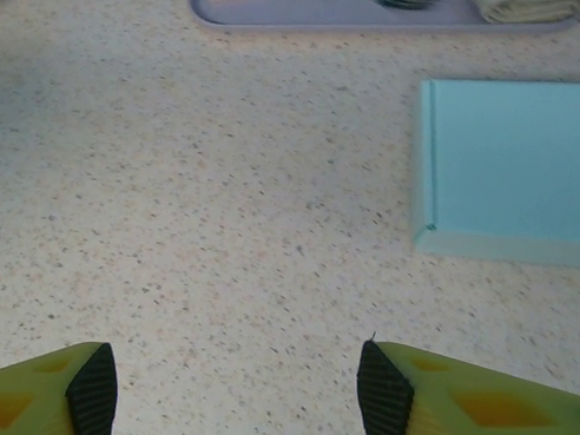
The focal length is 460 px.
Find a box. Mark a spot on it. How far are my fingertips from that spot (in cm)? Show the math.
Where the fingertips would meet: pixel (237, 364), depth ≈ 9.3 cm
Box: pixel (509, 153), depth ≈ 27.3 cm
Forward = object depth − fingertip depth = 27.3 − 9.3 = 18.0 cm
Right of the fingertips ≈ 16.5 cm
Down from the fingertips ≈ -5.8 cm
Total distance = √(forward² + right² + down²) = √(18.0² + 16.5² + (-5.8)²) = 25.1 cm
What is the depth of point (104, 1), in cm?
42.0
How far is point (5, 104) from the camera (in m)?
0.398
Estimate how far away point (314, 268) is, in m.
0.309
